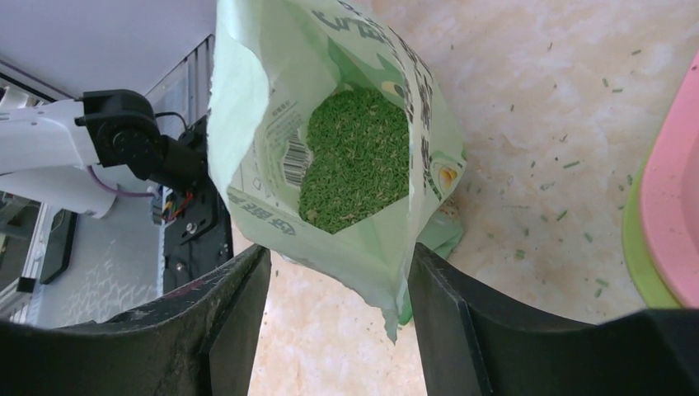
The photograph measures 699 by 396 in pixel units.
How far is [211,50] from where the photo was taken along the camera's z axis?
0.64 meters

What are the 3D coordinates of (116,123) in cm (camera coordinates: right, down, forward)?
(-25.2, -8.3, 38.2)

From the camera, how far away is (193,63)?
65.4 centimetres

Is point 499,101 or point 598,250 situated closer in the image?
point 598,250

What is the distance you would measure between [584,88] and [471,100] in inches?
3.30

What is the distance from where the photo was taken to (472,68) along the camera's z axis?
32.3cm

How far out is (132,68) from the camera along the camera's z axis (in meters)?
0.68

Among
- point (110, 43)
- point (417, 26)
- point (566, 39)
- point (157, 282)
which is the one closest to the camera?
point (566, 39)

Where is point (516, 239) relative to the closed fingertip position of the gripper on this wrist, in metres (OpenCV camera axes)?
(0.122, 0.007, 0.103)

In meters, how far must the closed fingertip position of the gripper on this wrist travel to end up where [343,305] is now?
0.17

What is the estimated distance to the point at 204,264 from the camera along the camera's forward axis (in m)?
0.43

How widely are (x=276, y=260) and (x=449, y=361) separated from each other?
29.8 cm

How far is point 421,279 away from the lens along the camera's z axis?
12.0 centimetres

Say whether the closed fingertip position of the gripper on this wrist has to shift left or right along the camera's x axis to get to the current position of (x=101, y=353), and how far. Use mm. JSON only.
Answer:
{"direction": "left", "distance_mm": 28}

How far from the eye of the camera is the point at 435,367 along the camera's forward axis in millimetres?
103

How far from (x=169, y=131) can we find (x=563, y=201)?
1.940ft

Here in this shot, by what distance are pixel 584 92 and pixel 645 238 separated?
0.533 ft

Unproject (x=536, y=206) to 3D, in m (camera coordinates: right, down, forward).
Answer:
(0.133, 0.004, 0.252)

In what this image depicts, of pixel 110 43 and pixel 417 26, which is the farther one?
pixel 110 43

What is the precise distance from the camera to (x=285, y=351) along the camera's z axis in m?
0.32

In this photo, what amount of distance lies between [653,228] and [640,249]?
0.01m

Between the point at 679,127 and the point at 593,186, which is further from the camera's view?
the point at 593,186

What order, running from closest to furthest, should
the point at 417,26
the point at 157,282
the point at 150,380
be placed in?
the point at 150,380 → the point at 417,26 → the point at 157,282

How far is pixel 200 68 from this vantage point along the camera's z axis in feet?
2.07

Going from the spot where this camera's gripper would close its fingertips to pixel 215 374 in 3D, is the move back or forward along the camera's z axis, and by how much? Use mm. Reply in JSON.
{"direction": "back", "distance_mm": 66}

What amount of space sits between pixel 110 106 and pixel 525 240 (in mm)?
439

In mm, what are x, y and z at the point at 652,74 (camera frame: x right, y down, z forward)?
(207, -86, 241)
